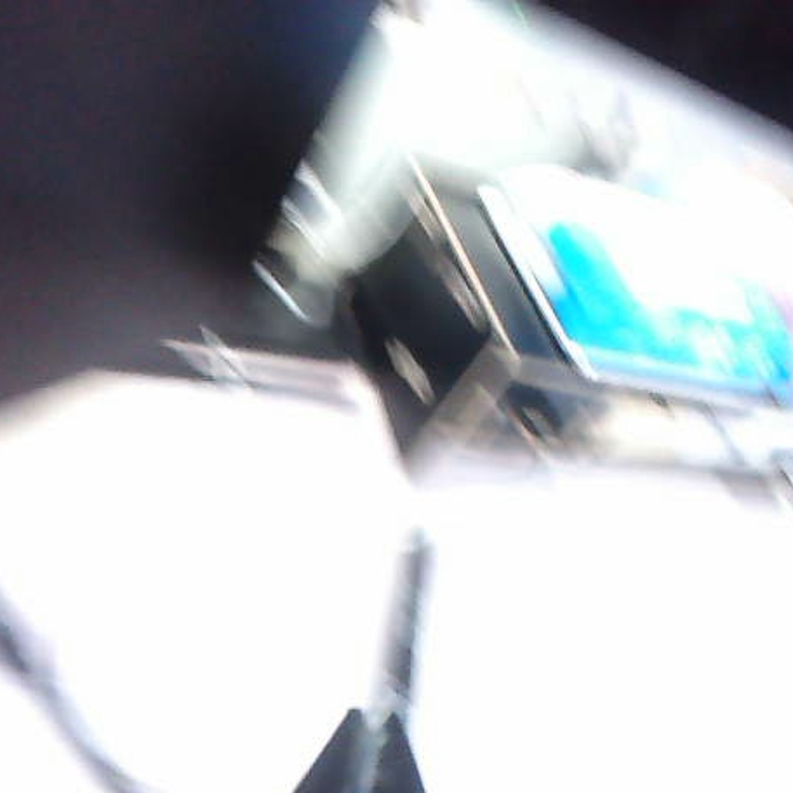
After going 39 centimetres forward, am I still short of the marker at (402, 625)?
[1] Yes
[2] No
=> 2
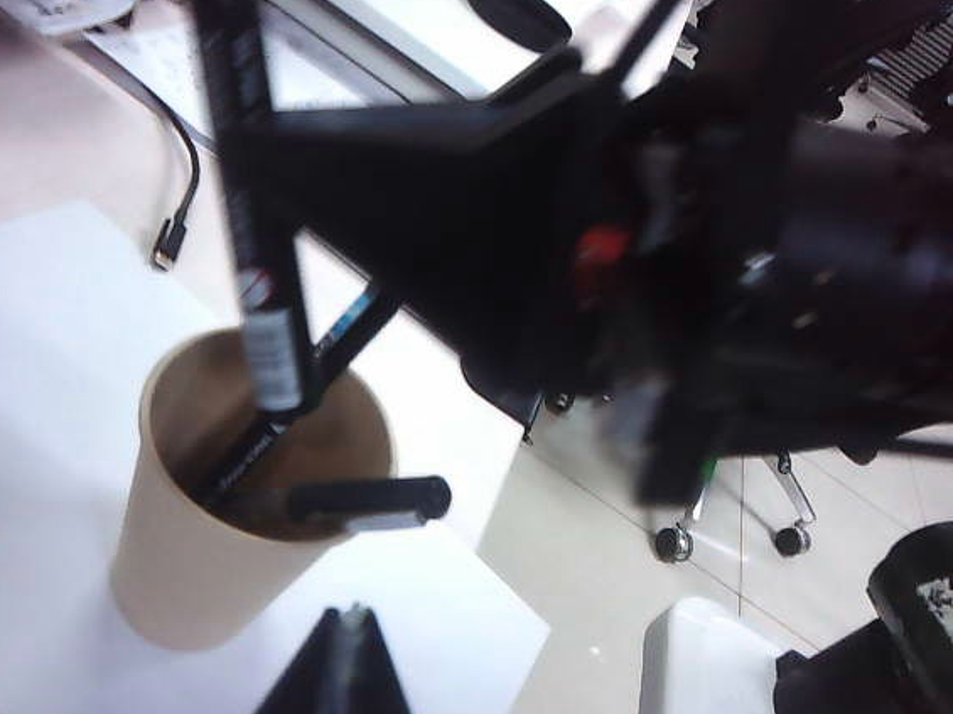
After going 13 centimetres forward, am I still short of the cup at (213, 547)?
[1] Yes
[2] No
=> 2
